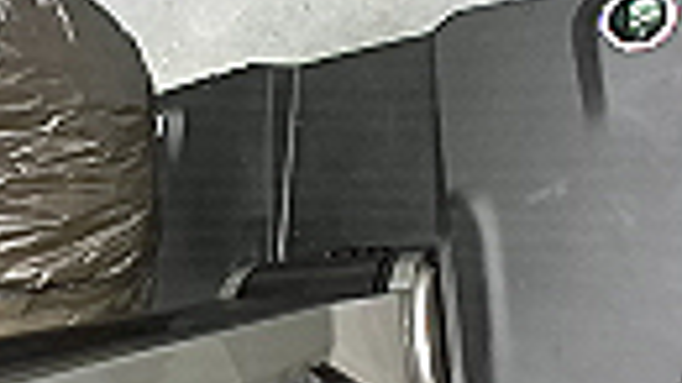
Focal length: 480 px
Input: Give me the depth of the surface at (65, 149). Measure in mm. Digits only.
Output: 288
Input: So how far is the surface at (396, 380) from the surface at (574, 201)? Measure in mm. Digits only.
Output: 200
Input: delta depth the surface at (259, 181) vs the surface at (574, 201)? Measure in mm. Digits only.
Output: 137
